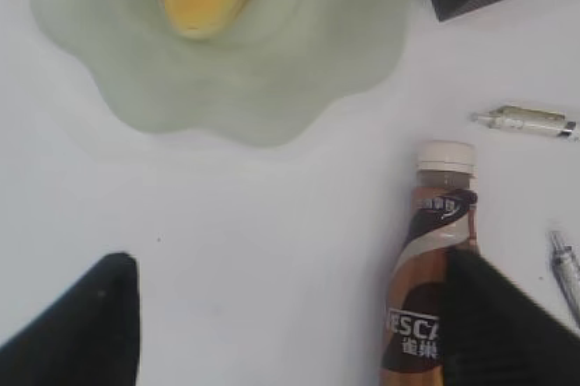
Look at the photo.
Lateral offset, tool tip to the plate at [315, 38]? Measured left/right from the fingertips, the plate at [315, 38] sits 0.019 metres to the right.
The white cap at [439, 155], left or right of the fingertips, and how much? The lateral move that lines the hand up with the white cap at [439, 155] is 0.087 metres to the right.
Along the approach axis only, how far from the fingertips to the white cap at [439, 155]? In the gripper's forward direction, the gap from the tips to the white cap at [439, 155] measures 0.253 metres.
How far forward until the jaws are level with the plate at [315, 38]? The axial distance from the jaws to the plate at [315, 38] is 0.309 metres.
